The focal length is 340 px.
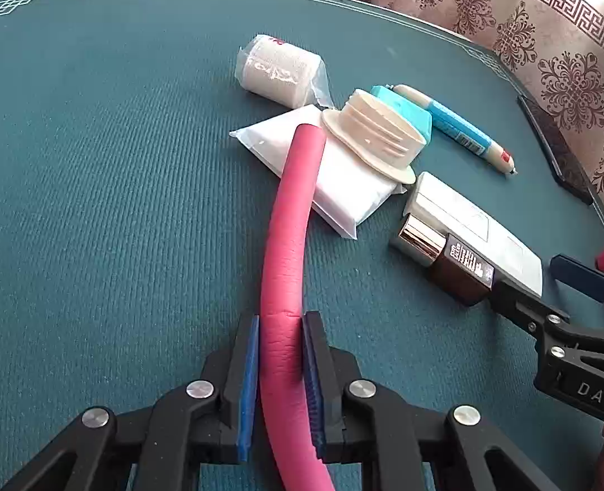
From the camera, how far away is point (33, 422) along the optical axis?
83mm

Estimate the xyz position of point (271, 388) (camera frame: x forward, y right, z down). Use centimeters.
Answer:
(10.8, -1.0, 4.8)

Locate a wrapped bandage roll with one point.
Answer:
(279, 69)

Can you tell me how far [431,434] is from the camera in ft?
0.226

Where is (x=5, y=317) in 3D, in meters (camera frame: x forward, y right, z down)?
(0.097, -0.118, 0.030)

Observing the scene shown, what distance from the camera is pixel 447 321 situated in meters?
0.158

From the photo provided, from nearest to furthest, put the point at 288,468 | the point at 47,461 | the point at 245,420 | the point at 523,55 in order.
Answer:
the point at 47,461
the point at 245,420
the point at 288,468
the point at 523,55

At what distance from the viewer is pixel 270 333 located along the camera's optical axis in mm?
116

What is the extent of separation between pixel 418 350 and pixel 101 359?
0.133m

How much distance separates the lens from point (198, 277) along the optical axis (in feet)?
0.441

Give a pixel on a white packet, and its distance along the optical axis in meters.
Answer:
(338, 175), 0.162 meters

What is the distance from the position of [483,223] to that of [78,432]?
0.686ft

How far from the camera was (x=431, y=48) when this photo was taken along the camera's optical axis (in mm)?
361

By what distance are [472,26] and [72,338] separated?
749 millimetres

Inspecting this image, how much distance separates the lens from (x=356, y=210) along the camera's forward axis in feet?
0.517

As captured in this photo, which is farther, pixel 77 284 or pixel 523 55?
pixel 523 55

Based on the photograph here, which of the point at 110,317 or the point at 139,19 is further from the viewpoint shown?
the point at 139,19

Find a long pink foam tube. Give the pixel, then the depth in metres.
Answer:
(290, 220), 0.135 metres

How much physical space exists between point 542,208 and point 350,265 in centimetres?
21.6

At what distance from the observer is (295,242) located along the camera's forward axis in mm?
132
